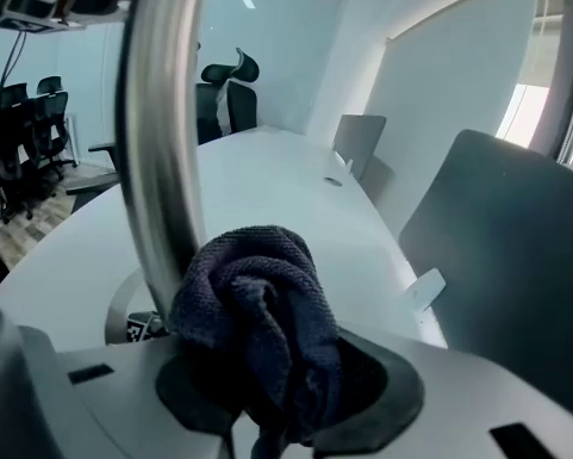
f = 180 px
Relative to the camera, the spot at (386, 275) sits at a depth of 27.6 centimetres.
The distance from the spot at (234, 122) to the spot at (265, 206) is 86.0 centimetres.
The camera sees the spot at (274, 333) at a depth of 7.1 centimetres.
The range from the camera to the spot at (222, 317) is 7.0 centimetres.
The distance separating the spot at (274, 333) and the spot at (393, 140) is roughly 95.3 centimetres.
From the viewpoint of this photo, the spot at (393, 140) is 72.2 centimetres away.
The distance of the spot at (297, 100) from the spot at (386, 275) is about 160.4 centimetres.
